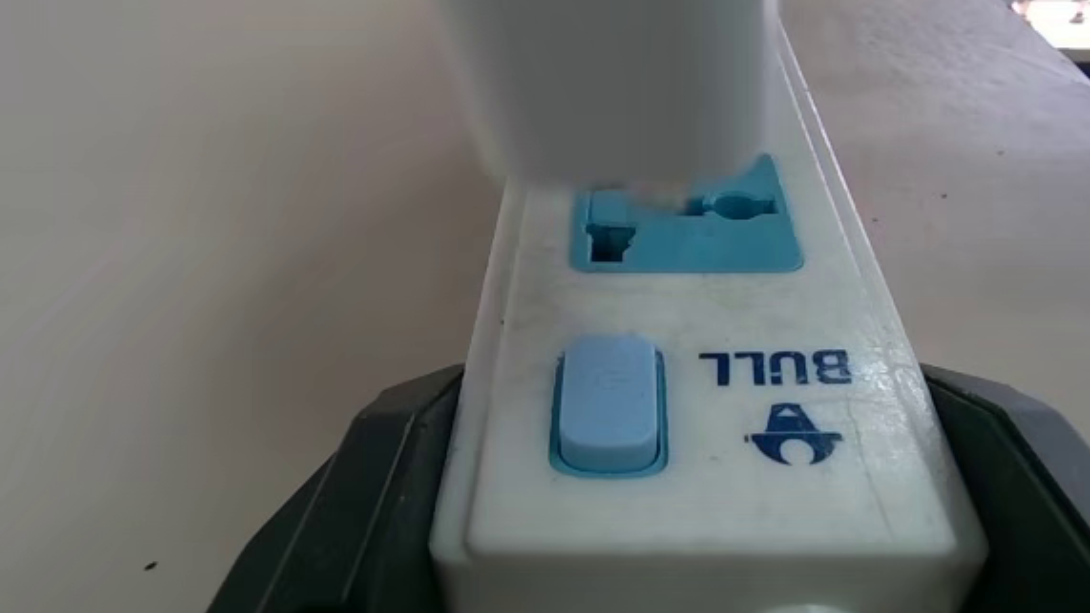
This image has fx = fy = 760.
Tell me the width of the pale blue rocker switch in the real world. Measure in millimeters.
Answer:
12 mm
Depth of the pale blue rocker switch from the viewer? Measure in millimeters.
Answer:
81 mm
